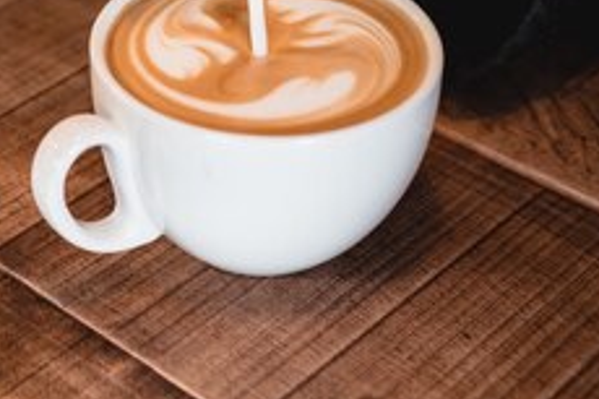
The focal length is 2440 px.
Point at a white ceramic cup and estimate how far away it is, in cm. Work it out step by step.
Pixel: (235, 170)
Opposite edges: (32, 176), (423, 149)
Size in pixels = sqrt((423 - 32)^2 + (176 - 149)^2) = 392 px
Physical size ≈ 10.6 cm
Distance from the camera = focal length * physical size / size in pixels = 2440 * 10.6 / 392 = 66.0 cm
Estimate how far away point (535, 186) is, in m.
0.72
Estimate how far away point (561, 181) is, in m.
0.72
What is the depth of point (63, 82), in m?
0.77
